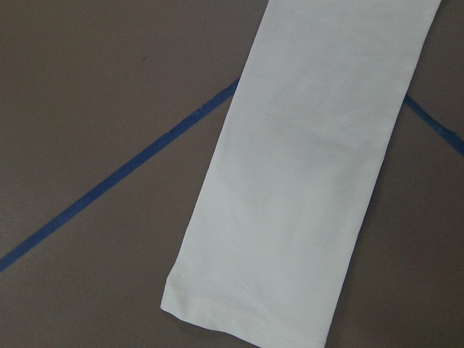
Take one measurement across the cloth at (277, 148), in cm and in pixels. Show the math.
Physical size ~ 12.6 cm
Endpoints: (222, 130), (375, 182)
Apparent size = sqrt((375 - 222)**2 + (182 - 130)**2) = 162 px
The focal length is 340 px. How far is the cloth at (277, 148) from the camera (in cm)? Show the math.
Distance = focal length * physical size / apparent size = 340 * 12.6 / 162 = 26.4 cm
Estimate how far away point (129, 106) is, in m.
0.30
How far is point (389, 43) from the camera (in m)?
0.28
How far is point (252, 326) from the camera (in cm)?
23.8
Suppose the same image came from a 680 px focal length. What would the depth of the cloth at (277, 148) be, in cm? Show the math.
Distance = focal length * physical size / apparent size = 680 * 12.6 / 162 = 52.9 cm
